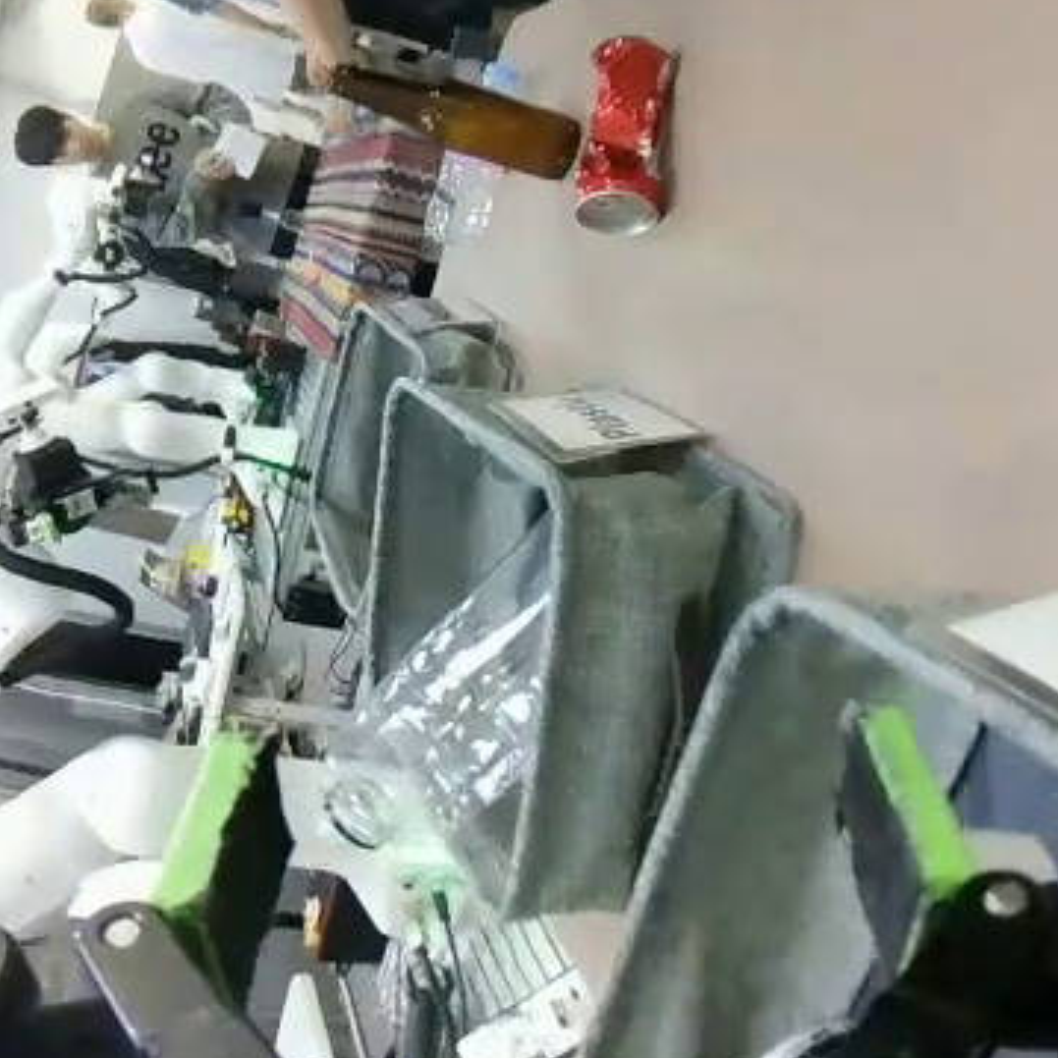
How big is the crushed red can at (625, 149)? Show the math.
Physical span ≈ 12.4 cm
Opposite edges: (618, 234), (636, 40)
Span in the image = √((636 − 618)² + (234 − 40)²) = 195 px
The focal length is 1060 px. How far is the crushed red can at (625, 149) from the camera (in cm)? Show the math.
Distance = focal length × physical span ÷ span in the image = 1060 × 12.4 ÷ 195 = 67.4 cm
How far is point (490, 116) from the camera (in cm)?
76.3
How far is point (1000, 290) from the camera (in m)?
0.363
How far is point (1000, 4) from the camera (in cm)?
38.1
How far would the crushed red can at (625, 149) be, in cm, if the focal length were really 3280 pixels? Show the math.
Distance = focal length × physical span ÷ span in the image = 3280 × 12.4 ÷ 195 = 208.6 cm
